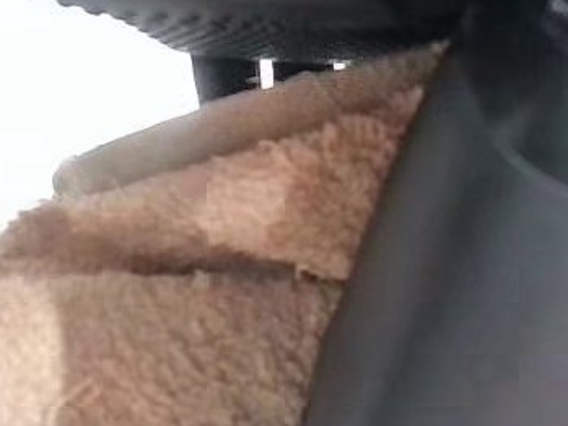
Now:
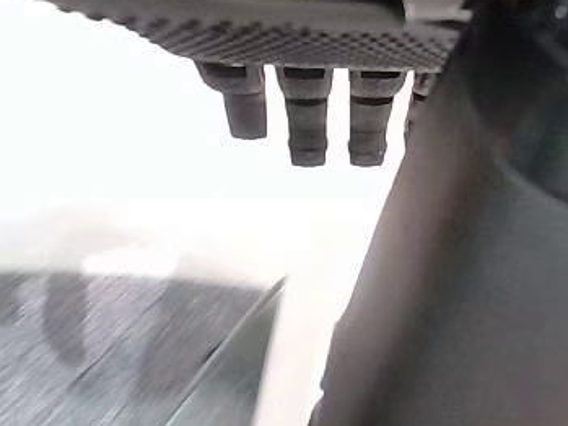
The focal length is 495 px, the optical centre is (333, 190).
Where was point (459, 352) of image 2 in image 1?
on the gripper
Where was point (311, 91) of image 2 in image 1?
moved
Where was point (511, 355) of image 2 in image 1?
on the gripper
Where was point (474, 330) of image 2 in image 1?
on the gripper
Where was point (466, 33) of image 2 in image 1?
on the gripper
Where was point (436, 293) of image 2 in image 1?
on the gripper
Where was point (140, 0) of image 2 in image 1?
on the gripper
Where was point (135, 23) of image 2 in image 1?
on the gripper
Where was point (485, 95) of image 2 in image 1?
on the gripper
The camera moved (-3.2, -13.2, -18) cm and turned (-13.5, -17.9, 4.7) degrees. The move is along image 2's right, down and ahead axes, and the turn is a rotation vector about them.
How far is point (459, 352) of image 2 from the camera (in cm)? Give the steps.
Match in image 1: it moves with the camera, so can't triangulate
Depth by eye ≈ 6.6 cm
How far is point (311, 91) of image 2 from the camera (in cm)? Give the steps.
Match in image 1: it moved, so can't triangulate
Depth by eye ≈ 12.8 cm
